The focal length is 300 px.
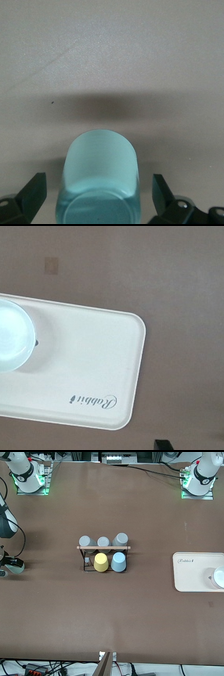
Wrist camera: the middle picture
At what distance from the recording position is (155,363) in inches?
22.77

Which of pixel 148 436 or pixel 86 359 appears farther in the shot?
pixel 148 436

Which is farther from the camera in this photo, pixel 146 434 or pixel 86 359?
pixel 146 434

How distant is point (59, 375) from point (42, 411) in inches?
3.01

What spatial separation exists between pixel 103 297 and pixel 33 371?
0.606 feet

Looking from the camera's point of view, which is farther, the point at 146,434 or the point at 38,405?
the point at 146,434

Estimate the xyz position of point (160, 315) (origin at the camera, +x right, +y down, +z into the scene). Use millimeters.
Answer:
(87, -41, 568)

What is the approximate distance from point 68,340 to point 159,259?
0.220 meters

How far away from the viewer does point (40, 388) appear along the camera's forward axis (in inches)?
21.74

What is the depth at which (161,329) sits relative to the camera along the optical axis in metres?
0.572

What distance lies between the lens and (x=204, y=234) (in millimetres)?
560

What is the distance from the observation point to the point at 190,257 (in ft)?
1.842

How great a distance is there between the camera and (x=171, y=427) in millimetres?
599

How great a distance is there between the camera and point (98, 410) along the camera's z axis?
572mm

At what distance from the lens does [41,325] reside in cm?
53.8

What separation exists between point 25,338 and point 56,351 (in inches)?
2.57

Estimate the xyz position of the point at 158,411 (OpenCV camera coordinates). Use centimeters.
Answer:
(8.8, 14.1, 59.1)

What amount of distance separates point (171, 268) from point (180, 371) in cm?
19.3

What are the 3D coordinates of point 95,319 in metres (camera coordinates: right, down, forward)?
(-0.030, -0.033, 0.550)

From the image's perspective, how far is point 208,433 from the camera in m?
0.610

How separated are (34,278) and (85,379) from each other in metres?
0.204
